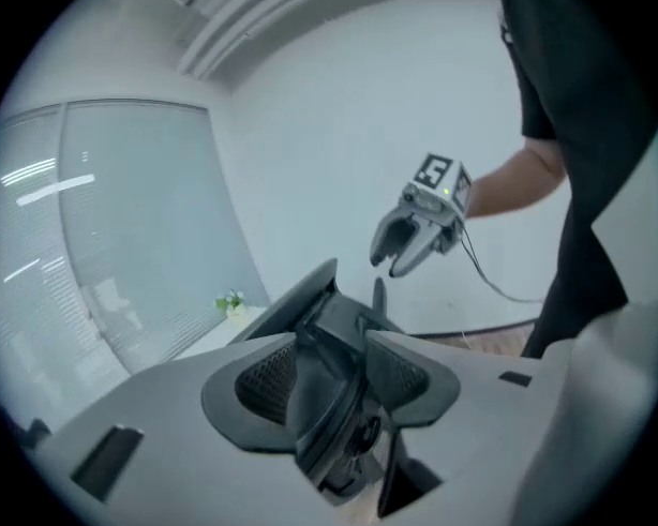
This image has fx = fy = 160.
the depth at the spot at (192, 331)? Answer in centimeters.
76.2 centimeters.
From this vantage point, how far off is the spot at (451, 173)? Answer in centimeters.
17.2 centimeters.
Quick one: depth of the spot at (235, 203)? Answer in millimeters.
1132 millimeters.
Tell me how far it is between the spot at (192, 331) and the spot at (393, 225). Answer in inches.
45.6 inches.
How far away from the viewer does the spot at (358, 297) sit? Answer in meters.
1.109 meters.
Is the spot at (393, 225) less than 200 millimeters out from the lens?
No.
